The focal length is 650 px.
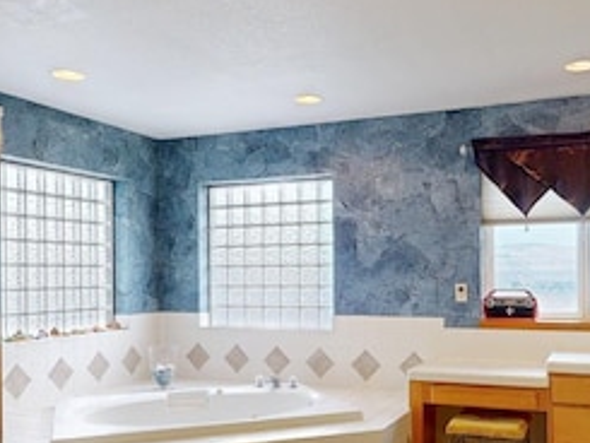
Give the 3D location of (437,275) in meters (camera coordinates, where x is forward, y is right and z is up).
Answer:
(4.25, 0.95, -0.37)

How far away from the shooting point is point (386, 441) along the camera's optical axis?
3309mm

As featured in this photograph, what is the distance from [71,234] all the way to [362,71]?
235cm

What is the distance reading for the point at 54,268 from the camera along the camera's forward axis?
14.4 feet

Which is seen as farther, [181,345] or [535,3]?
[181,345]

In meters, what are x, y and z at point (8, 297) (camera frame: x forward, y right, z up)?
(4.03, -1.74, -0.48)

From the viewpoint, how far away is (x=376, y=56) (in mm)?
3252

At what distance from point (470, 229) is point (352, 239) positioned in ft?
2.68

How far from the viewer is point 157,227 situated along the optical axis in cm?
515

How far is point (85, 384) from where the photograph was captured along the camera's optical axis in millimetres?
4345

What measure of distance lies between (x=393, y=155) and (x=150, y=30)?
2027 millimetres

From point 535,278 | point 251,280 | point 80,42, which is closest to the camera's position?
point 80,42

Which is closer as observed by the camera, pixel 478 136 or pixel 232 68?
pixel 232 68

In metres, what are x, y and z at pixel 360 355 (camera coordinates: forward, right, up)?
(4.42, 0.46, -0.94)

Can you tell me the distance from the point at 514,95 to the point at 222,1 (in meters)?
2.07

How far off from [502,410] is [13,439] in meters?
2.69

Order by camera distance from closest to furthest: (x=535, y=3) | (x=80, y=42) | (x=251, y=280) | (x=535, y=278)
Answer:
1. (x=535, y=3)
2. (x=80, y=42)
3. (x=535, y=278)
4. (x=251, y=280)

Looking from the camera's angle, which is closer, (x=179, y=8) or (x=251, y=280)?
(x=179, y=8)

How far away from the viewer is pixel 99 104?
4.16 m

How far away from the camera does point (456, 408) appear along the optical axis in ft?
13.1

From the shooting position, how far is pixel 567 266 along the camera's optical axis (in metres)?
3.99

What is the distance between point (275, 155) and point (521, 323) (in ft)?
6.83

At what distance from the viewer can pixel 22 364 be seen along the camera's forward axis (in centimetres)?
394
